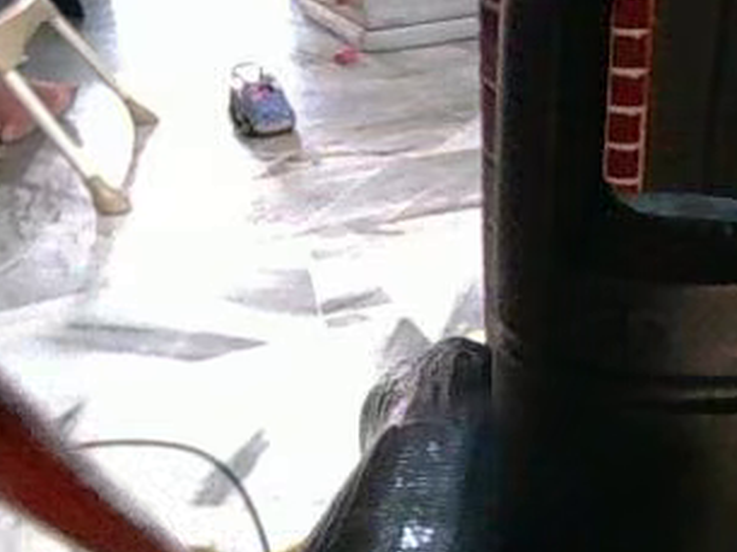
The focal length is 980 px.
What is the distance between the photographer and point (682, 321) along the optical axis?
0.056 metres

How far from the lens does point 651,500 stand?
0.059 m

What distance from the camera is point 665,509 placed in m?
0.058

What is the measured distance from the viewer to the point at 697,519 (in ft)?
0.191
